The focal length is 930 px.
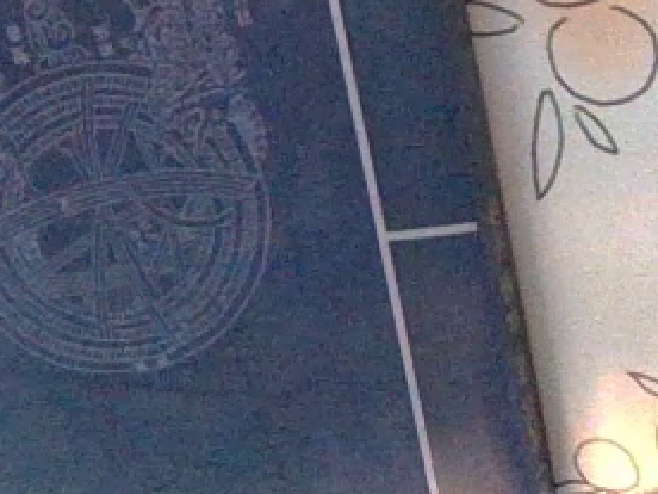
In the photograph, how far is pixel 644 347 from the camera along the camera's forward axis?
88mm

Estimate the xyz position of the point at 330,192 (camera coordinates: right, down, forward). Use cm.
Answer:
(0.0, -0.5, 8.5)

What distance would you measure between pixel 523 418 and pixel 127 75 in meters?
0.049

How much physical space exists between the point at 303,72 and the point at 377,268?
1.9 cm

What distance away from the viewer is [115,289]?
9.1cm

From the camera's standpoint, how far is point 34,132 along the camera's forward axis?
0.287 ft

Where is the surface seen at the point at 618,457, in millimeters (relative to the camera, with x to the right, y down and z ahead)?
(28, 20, 92)

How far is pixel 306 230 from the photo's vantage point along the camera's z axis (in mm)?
86

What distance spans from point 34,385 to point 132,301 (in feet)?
0.050

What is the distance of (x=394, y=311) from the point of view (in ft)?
0.286

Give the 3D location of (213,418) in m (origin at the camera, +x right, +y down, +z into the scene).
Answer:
(-0.012, 0.017, 0.094)

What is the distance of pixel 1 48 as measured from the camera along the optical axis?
85mm

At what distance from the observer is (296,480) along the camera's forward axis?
0.309ft

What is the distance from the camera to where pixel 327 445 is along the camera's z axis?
9.2 cm

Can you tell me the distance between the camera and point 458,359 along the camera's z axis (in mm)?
88

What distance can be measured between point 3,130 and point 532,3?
0.051 m

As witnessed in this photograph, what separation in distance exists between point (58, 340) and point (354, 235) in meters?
0.033
